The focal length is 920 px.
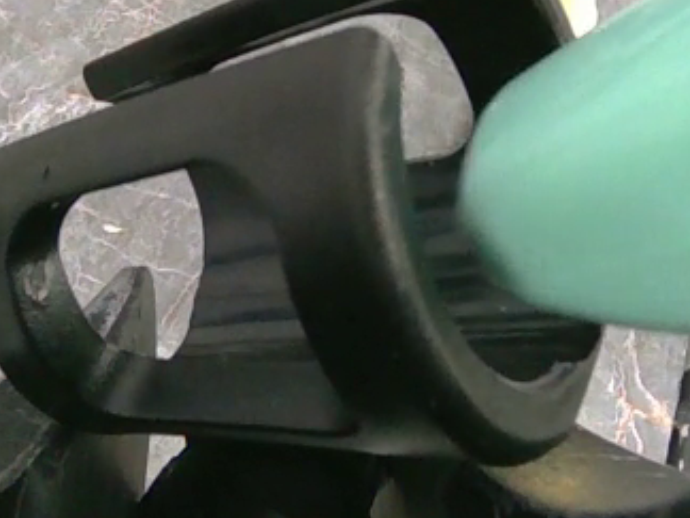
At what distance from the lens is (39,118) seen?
314 mm

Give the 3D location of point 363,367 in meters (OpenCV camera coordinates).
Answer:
(0.001, 0.008, 0.067)

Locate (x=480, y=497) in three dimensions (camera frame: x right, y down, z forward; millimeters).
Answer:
(9, 16, 66)

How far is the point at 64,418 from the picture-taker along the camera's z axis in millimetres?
86

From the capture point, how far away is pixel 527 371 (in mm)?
84

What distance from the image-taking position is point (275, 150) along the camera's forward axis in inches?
2.61

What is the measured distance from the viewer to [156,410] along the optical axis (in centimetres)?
8.8

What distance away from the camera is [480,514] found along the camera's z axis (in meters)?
0.064

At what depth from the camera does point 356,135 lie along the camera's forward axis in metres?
0.062

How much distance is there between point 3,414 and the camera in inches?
3.45

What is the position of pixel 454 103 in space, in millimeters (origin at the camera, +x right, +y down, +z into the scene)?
(45, -65, 383)

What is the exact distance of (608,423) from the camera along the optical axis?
14.87 inches

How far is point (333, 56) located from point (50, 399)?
0.045 meters
